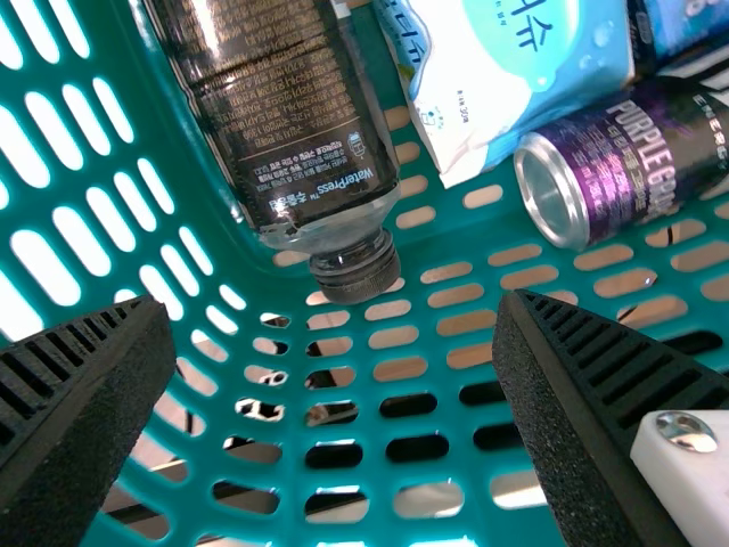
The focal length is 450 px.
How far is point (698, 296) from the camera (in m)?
0.168
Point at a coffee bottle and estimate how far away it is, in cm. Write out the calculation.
Location: (284, 125)
Edges: (220, 165), (375, 99)
Size in pixels = sqrt((375 - 220)**2 + (165 - 99)**2) = 168 px
Physical size ~ 6.0 cm
Depth = focal length * physical size / size in pixels = 450 * 6.0 / 168 = 16.1 cm
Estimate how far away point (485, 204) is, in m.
0.240
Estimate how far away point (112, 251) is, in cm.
15.9
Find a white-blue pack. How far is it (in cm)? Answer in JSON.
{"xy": [534, 70], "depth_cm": 16.8}
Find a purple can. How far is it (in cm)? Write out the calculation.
Location: (628, 160)
Edges: (602, 102), (655, 218)
Size in pixels = sqrt((655 - 602)**2 + (218 - 102)**2) = 128 px
Physical size ~ 5.2 cm
Depth = focal length * physical size / size in pixels = 450 * 5.2 / 128 = 18.3 cm
